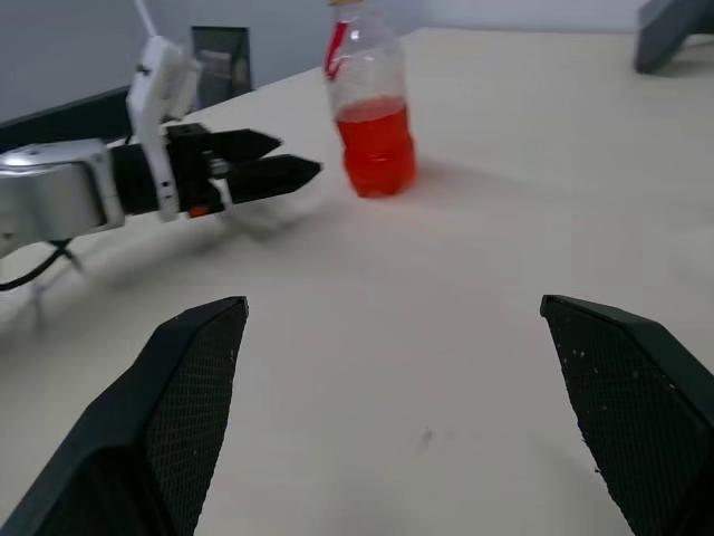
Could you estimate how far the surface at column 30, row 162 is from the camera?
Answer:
Around 27.5cm.
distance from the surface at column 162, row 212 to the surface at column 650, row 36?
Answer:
Around 47.9cm.
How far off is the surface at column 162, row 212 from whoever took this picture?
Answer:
Around 31.3cm.
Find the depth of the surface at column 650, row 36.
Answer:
Around 42.4cm.
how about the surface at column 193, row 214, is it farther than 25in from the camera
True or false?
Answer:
False.
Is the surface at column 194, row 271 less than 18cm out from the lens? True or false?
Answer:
False.
